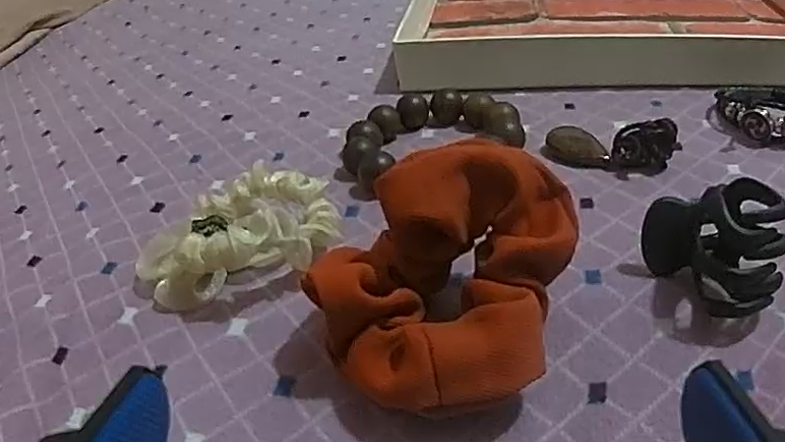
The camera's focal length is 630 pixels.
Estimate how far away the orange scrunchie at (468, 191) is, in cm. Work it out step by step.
Physical size ≈ 9.3 cm
Edges: (368, 395), (545, 167)
Size in the image = √((545 - 368)² + (395 - 167)²) = 289 px
Distance from the camera = focal length × physical size / size in the image = 630 × 9.3 / 289 = 20.3 cm
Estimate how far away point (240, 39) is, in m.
0.55
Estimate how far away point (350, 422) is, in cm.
19.6
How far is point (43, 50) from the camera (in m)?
0.67
